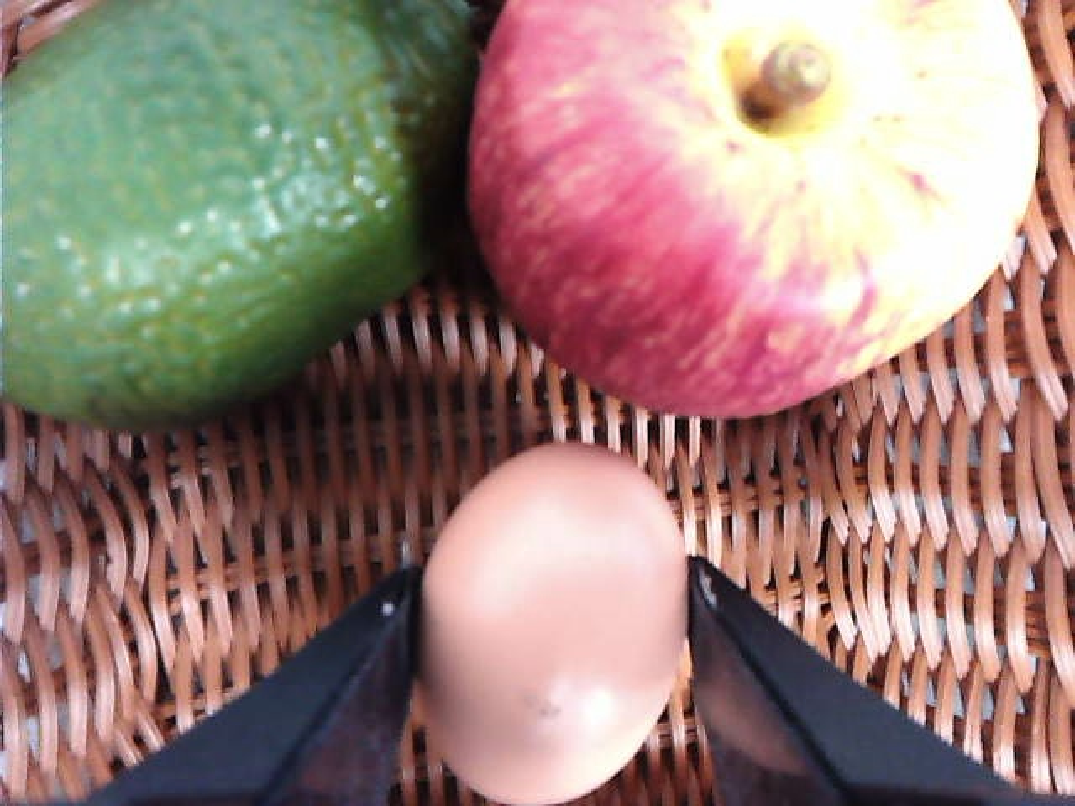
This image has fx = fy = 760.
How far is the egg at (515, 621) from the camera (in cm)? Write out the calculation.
Actual span: about 3.8 cm
Opposite edges: (422, 614), (685, 636)
Span in pixels = sqrt((685 - 422)^2 + (636 - 614)^2) = 264 px
Depth = focal length * actual span / span in pixels = 760 * 3.8 / 264 = 10.9 cm
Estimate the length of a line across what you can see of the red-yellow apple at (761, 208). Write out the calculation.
Actual span: about 6.4 cm
Opposite edges: (471, 208), (1025, 208)
Span in pixels = 1025 - 471 = 554 px
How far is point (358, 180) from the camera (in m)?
0.098
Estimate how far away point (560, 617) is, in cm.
10.2
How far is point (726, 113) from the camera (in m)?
0.078
